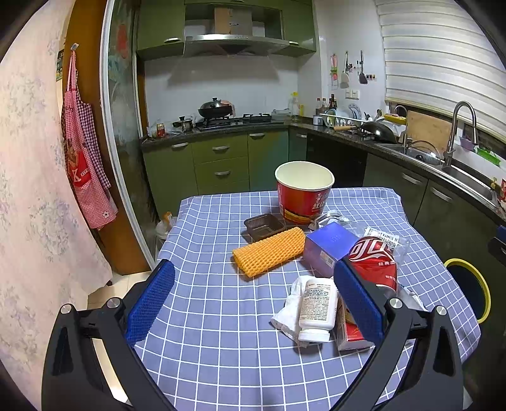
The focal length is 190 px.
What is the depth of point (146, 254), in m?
1.082
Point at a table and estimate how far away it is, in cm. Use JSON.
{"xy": [206, 316], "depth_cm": 25.0}
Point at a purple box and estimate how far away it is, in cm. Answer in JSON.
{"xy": [327, 247], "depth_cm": 29.1}
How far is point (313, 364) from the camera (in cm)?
17.7
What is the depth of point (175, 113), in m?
1.686
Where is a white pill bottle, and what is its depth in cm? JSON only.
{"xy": [317, 308], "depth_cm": 20.1}
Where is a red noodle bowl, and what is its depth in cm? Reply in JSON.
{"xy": [304, 193], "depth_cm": 37.7}
